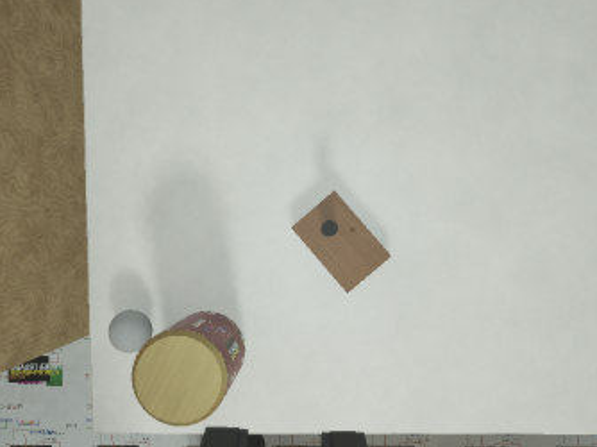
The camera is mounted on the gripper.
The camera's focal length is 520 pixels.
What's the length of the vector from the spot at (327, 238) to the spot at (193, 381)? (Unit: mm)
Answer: 174
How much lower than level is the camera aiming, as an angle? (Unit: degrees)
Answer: 88
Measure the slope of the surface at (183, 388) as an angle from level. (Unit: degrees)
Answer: 0
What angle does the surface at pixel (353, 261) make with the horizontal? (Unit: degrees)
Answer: 0
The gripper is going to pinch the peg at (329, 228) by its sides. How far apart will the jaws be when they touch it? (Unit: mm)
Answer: 14
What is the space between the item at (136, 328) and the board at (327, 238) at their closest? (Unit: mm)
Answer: 158
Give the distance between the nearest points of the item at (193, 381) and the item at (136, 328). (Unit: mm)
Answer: 14
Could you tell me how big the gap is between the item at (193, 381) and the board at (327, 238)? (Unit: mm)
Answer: 100
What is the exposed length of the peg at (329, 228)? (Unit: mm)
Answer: 41
